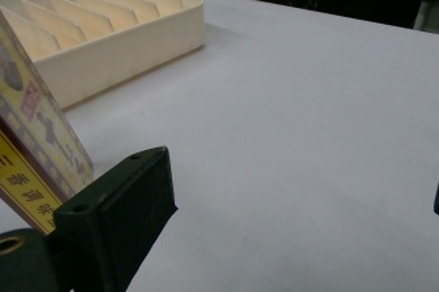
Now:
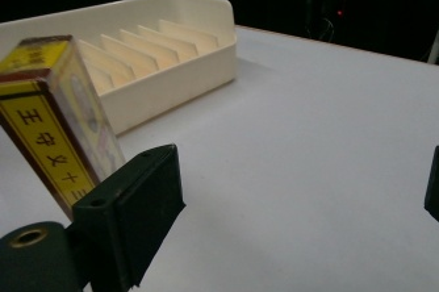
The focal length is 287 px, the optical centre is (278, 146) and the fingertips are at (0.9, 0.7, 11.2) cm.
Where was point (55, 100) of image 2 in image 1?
out of view
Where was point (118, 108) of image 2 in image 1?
[68, 74]
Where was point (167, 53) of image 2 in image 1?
[123, 13]
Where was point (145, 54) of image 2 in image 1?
[97, 14]
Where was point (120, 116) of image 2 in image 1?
[71, 84]
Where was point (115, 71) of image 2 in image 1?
[61, 32]
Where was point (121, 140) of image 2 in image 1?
[73, 111]
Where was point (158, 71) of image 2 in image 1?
[113, 33]
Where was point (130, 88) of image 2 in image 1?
[80, 51]
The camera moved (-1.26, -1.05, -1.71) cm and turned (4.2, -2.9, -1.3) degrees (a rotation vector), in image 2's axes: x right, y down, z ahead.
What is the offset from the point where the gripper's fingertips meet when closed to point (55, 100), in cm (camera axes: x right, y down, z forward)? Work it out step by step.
Same point in image 1: out of view, so can't triangulate
Depth ≈ 11.6 cm
Right of the camera = (x − centre x) × depth / focal length = (55 − 278) × 11.6 / 287 = -9.0 cm
Down from the camera = (y − centre y) × depth / focal length = (100 − 146) × 11.6 / 287 = -1.9 cm
From the fingertips = (right, down, depth) − fingertips = (-9.0, -1.9, 11.6) − (0.9, 0.7, 11.2) = (-9.9, -2.6, 0.4) cm
If I closed now, would that point be between the fingertips? no
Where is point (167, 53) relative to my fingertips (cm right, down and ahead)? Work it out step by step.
Same point in image 1: (123, 13)
Lens distortion: small
With the camera's turn undone = (123, 13) rotated by (-4.2, 2.9, 1.3) degrees = (148, 38)
Parallax in x = 148 − 167 = -19 px
Pixels from centre = 148 − 278 = -130 px
Depth = (focal length × move right − pixels from centre × move ahead) / parallax = (287 × (-1.26) − (-130) × (-1.71)) / (-19) = (-361.62 − 222.3) / (-19) = -583.92 / (-19) = 30.7 cm
Right of the camera ≈ -11.9 cm
Down from the camera ≈ -10.1 cm
From the fingertips = (right, down, depth) − fingertips = (-11.9, -10.1, 30.7) − (0.9, 0.7, 11.2) = (-12.8, -10.8, 19.5) cm
If I closed now, would that point be between the fingertips? no
